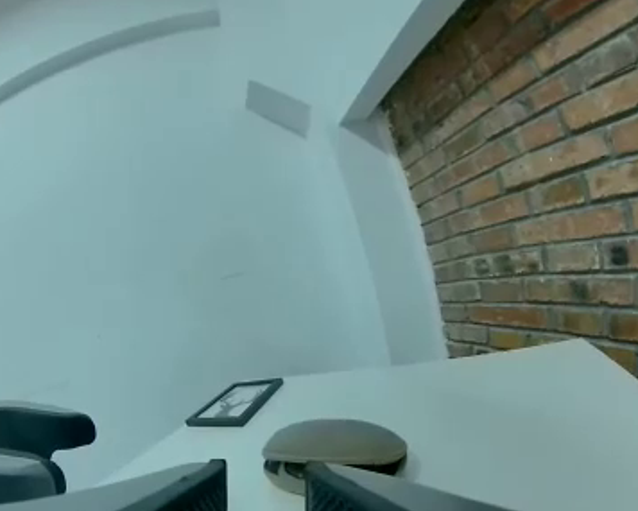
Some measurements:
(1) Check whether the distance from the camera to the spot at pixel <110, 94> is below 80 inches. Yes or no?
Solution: Yes.
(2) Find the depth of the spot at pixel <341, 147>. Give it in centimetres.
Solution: The distance between the lens and the spot at pixel <341, 147> is 83.3 centimetres.
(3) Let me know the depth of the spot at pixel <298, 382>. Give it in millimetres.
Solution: From the lens, the spot at pixel <298, 382> is about 580 millimetres away.
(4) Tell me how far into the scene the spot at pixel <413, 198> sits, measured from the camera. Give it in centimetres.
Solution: From where the picture was taken, the spot at pixel <413, 198> is about 84.6 centimetres away.
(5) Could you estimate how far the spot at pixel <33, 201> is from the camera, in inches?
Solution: The distance from the camera to the spot at pixel <33, 201> is 25.1 inches.
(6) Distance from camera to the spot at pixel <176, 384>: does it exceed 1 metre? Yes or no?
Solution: No.
